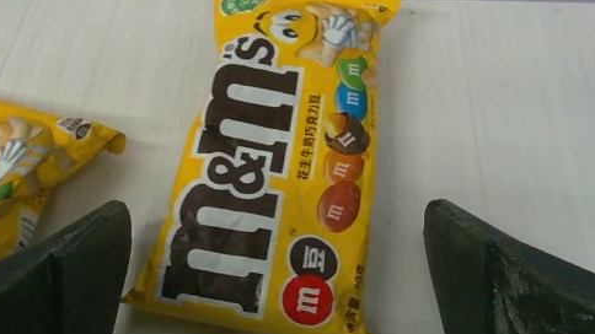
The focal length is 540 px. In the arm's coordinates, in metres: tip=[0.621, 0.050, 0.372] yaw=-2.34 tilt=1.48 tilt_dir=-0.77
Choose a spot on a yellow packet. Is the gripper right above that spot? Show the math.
Yellow packet: pixel (256, 262)
Where the gripper would land: (277, 209)
Offset right in the image ~ -0.005 m
Offset up in the image ~ -0.017 m
Image right, in the arm's axes = (cos(yaw), sin(yaw)) = (cos(-2.34), sin(-2.34)) = (-0.696, -0.718)
Image up, in the arm's axes = (-sin(yaw), cos(yaw)) = (0.718, -0.696)
Move = offset right * image right + offset up * image up = -0.005 * (-0.696, -0.718) + (-0.017) * (0.718, -0.696) = (-0.009, 0.015) m
Target = tip + move = (0.621, 0.050) + (-0.009, 0.015) = (0.612, 0.065) m
Length of the move = sqrt((-0.009)**2 + 0.015**2) = 0.017 m
Lined up (within 0.02 m)? 0.017 < 0.02, so yes
